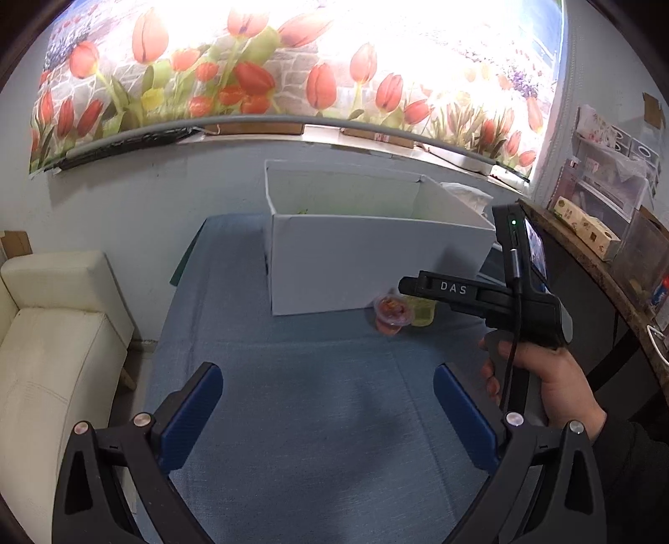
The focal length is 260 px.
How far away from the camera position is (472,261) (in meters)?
0.306

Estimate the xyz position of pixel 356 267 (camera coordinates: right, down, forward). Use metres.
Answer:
(0.026, -0.023, 0.261)

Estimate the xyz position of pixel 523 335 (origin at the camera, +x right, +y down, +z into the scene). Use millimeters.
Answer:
(145, 34, 151)

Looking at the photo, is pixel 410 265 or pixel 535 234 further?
pixel 410 265

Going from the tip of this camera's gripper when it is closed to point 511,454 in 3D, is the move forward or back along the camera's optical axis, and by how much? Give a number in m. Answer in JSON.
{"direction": "back", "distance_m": 0.084}

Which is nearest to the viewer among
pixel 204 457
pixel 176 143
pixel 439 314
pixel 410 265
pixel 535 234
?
pixel 204 457

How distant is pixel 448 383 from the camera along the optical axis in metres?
0.091

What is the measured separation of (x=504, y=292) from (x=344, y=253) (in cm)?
14.8

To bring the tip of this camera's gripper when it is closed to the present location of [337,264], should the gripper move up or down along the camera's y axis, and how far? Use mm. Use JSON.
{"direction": "up", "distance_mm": 59}

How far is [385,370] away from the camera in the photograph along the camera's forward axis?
246 mm

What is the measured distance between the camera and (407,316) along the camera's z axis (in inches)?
10.57

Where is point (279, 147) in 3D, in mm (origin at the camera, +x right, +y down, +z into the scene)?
(-106, -293, 465)

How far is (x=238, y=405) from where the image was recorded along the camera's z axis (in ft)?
0.641

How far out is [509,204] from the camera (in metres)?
0.172

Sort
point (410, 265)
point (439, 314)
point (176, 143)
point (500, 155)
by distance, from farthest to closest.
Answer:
1. point (500, 155)
2. point (176, 143)
3. point (439, 314)
4. point (410, 265)

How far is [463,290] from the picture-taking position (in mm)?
183

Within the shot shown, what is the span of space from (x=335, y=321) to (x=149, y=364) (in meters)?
0.870

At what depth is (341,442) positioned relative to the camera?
185 mm

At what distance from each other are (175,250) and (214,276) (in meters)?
0.361

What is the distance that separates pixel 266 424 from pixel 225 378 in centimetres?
5.7

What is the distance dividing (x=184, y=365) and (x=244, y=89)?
1.519 feet

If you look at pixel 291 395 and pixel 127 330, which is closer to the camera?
pixel 291 395

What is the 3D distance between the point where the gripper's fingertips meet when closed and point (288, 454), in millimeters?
108

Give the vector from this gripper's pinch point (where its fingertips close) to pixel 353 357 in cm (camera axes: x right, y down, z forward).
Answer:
(2.4, 3.4, 12.3)

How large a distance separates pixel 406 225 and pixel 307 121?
13.38 inches

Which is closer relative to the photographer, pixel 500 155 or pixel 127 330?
pixel 500 155

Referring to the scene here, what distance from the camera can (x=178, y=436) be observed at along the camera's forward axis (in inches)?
2.53
